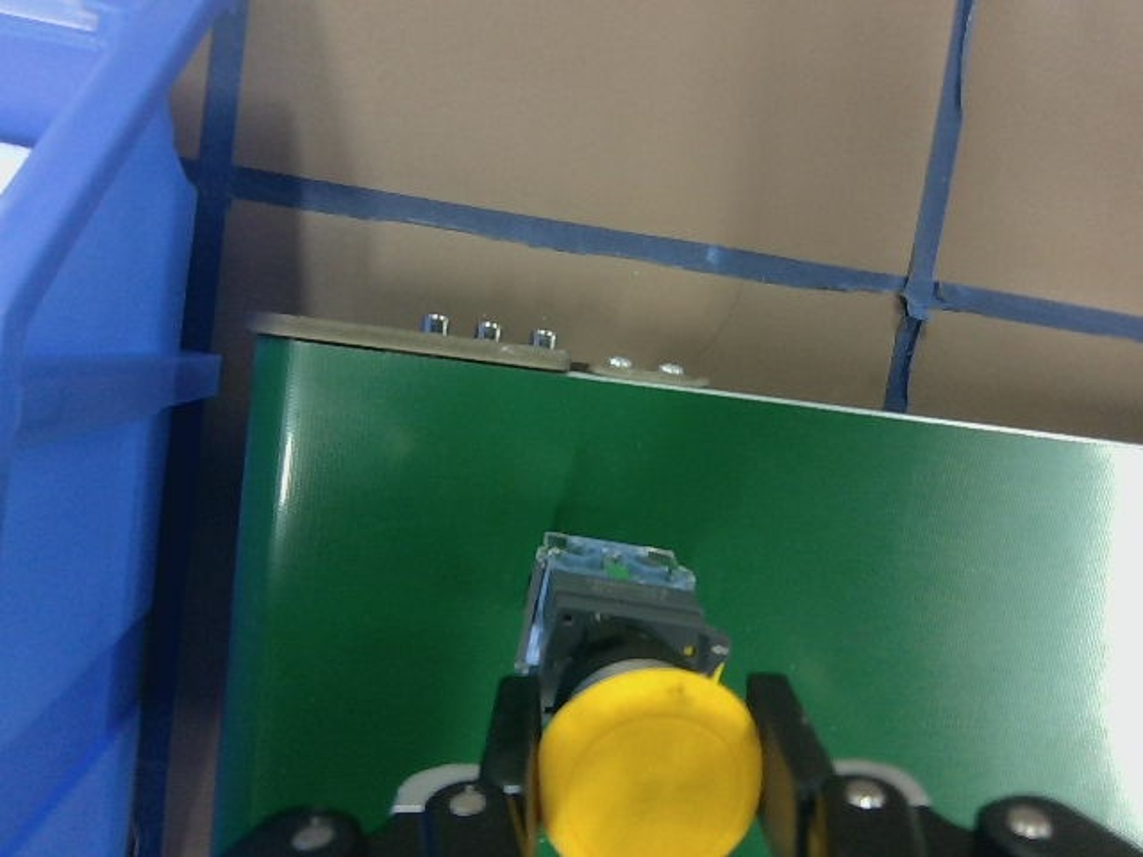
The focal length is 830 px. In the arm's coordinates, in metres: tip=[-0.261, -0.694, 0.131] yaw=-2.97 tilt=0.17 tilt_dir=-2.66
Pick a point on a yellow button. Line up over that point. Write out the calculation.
Yellow button: at (649, 766)
Where the gripper would land: (640, 728)
Gap right in the picture ≈ -0.006 m
Gap up in the picture ≈ 0.008 m, ignoring height (the point only appears below the landing spot because of the viewpoint)
Picture right, in the arm's axes = (cos(yaw), sin(yaw)) = (cos(-2.97), sin(-2.97)) = (-0.985, -0.171)
Picture up, in the arm's axes = (-sin(yaw), cos(yaw)) = (0.171, -0.985)
Move = gap right × picture right + gap up × picture up = -0.006 × (-0.985, -0.171) + 0.008 × (0.171, -0.985) = (0.007, -0.007) m
Goal = tip + move = (-0.261, -0.694) + (0.007, -0.007) = (-0.254, -0.701) m
Distance to move = √(0.007² + (-0.007)²) = 0.010 m
Lined up already (within 0.02 m)? 0.010 < 0.02, so yes
